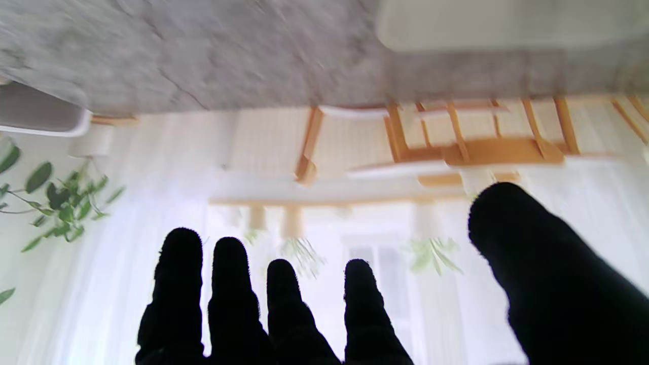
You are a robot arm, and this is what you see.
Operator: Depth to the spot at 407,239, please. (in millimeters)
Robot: 409 mm
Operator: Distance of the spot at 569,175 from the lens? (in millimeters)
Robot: 413 mm
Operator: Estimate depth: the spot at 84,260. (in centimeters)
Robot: 41.8 cm
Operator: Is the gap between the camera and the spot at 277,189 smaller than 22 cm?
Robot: no
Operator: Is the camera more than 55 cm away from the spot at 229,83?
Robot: no
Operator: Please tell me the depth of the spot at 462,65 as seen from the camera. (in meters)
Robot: 0.361 m
